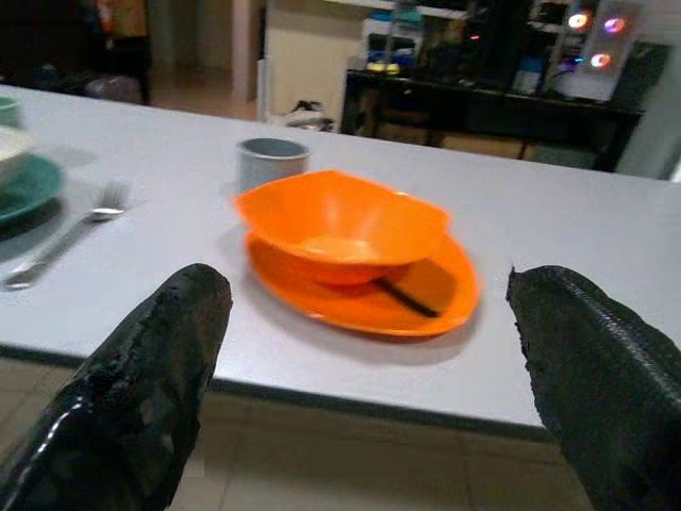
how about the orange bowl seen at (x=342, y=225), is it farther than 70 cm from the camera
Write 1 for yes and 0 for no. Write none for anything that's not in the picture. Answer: 0
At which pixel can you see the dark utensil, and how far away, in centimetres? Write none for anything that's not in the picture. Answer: (x=403, y=298), 37 cm
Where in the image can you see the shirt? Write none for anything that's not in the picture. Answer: none
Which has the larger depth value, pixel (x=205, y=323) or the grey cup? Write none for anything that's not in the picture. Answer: grey cup
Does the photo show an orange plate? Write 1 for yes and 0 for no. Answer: 1
